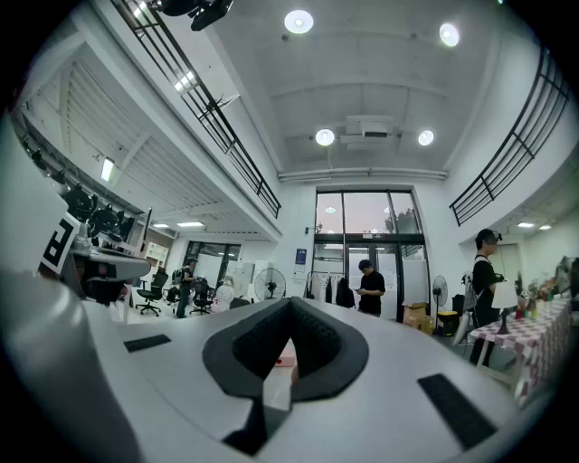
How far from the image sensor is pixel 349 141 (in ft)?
11.49

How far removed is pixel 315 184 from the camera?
4719 mm

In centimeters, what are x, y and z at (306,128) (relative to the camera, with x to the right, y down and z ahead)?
(45.2, -327.8, 381.1)

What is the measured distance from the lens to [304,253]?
386.1 centimetres

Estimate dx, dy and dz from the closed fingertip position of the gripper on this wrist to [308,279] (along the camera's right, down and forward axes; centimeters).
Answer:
(43.1, 127.9, 342.5)

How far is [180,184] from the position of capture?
2.24 metres

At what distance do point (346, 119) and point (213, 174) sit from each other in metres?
3.71

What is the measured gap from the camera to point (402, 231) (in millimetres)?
3591

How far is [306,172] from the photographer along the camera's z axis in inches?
174.05

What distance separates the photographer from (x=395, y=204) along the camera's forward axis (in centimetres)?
396.7

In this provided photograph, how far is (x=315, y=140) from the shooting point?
163.30 inches

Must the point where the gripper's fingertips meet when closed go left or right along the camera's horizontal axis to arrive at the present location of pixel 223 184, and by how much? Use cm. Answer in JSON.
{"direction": "left", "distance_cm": 108.8}

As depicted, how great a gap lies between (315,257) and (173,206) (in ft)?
14.55

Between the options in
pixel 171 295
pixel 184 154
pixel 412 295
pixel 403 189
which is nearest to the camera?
pixel 184 154

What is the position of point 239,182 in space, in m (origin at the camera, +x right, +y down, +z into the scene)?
(-0.922, -0.839, 2.224)

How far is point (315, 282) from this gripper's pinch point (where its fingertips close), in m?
3.78

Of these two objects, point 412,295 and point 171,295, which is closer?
point 412,295

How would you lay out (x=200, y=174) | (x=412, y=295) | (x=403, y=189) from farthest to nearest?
(x=403, y=189) > (x=412, y=295) > (x=200, y=174)

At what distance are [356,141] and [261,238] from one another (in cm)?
421.3

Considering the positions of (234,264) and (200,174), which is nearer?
(200,174)

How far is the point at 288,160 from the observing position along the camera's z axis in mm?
5101

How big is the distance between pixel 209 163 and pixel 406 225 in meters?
5.27

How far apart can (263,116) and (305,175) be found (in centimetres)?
231.4

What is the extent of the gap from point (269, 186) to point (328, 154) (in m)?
2.30

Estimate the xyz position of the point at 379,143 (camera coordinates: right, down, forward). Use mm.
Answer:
(2612, -2608, 3276)

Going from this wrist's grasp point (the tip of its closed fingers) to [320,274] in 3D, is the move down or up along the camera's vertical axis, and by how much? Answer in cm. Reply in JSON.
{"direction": "down", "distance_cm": 114.6}

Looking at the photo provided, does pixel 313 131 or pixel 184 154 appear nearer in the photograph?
pixel 184 154
